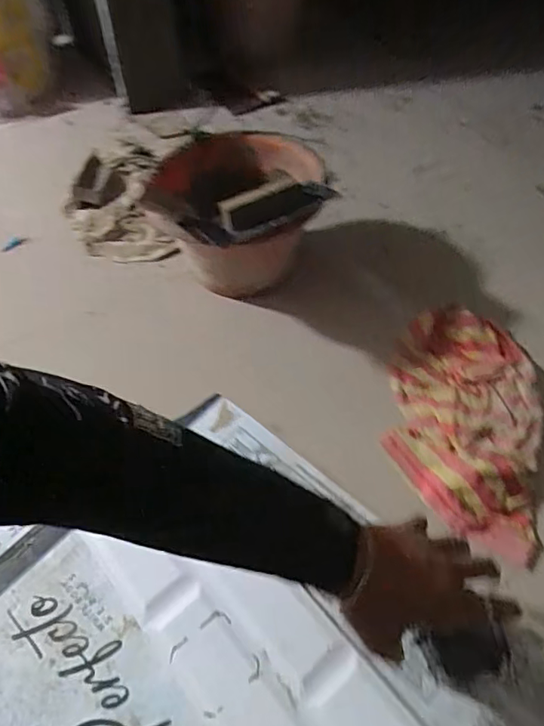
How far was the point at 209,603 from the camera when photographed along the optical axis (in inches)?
21.04

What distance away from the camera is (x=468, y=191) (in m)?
0.967

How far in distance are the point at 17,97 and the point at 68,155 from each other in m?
0.213

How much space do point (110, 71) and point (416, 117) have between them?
74.5cm

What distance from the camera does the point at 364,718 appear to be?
482 millimetres

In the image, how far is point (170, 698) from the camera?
0.496m

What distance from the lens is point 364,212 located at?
0.974 meters

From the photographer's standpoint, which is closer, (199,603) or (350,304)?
(199,603)

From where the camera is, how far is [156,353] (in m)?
0.880

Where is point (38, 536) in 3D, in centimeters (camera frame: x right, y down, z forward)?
(-26.0, 19.3, 58.5)

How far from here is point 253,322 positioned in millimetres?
781

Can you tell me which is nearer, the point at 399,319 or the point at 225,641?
the point at 225,641

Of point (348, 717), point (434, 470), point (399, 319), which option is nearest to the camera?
point (348, 717)

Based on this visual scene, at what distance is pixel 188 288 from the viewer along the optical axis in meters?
0.829

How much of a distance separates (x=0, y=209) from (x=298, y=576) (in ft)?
2.820

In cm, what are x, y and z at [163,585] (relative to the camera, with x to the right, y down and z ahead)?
(-11.3, 23.0, 54.9)

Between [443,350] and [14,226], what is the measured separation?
0.736 m

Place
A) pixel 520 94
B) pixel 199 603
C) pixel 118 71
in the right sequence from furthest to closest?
pixel 118 71 → pixel 520 94 → pixel 199 603

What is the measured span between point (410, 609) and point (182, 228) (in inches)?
19.34

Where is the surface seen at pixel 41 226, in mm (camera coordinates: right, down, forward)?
(-391, -233, 882)

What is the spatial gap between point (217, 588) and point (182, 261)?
0.511 metres

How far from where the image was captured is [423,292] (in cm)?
84.8

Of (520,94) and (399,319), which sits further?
(520,94)
